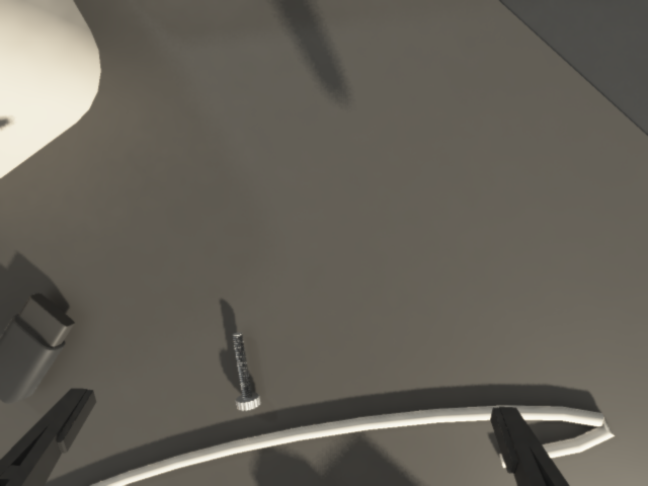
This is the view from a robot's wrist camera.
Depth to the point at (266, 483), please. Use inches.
About 8.0 in.
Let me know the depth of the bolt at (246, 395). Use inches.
About 7.6 in.
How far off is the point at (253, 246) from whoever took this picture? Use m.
About 0.191 m.
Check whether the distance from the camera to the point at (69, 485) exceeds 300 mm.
No.
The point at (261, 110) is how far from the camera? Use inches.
About 7.2 in.
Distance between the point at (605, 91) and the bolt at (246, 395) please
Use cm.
About 16.9 cm.
